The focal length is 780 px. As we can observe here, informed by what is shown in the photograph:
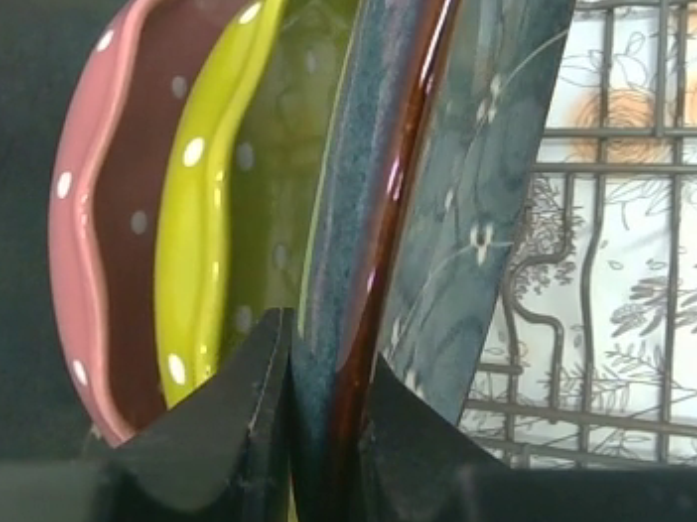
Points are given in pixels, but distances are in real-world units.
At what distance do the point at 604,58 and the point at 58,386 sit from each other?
0.830ft

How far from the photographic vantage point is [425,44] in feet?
0.29

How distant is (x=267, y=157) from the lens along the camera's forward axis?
19.9 centimetres

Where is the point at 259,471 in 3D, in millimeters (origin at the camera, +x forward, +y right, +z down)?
(84, -10, 23)

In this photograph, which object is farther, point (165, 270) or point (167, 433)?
point (165, 270)

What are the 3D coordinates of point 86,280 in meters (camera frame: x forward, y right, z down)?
(0.181, -0.062, 0.005)

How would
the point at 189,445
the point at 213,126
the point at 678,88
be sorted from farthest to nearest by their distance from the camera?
the point at 678,88 > the point at 213,126 > the point at 189,445

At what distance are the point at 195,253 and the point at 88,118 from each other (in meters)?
0.05

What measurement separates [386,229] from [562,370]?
0.25m

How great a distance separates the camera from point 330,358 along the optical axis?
9.8 cm

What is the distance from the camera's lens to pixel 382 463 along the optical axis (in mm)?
80

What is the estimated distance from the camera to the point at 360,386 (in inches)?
3.91

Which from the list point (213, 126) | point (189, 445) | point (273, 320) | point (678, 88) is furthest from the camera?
point (678, 88)

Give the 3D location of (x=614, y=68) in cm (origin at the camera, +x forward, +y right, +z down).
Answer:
(33.1, 11.3, -8.2)

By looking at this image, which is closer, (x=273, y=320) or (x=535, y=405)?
(x=273, y=320)

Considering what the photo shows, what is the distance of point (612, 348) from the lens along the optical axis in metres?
0.32

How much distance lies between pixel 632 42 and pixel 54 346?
260 millimetres

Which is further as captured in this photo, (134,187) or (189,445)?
(134,187)

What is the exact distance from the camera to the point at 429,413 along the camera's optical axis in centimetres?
9.7

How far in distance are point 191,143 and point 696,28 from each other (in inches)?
9.51

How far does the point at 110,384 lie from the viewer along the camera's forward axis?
0.614 feet

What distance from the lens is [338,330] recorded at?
9.7 centimetres

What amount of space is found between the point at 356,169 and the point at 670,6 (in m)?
0.28
